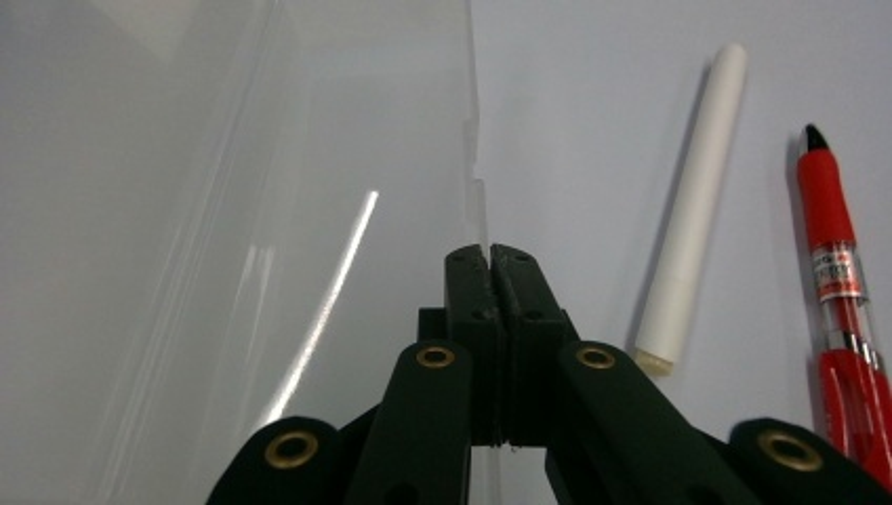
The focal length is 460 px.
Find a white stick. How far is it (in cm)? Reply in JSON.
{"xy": [663, 329], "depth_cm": 13.9}
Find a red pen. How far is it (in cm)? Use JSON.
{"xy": [850, 362], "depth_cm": 12.9}
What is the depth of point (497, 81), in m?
0.205
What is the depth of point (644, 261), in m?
0.159
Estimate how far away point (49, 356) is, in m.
0.166
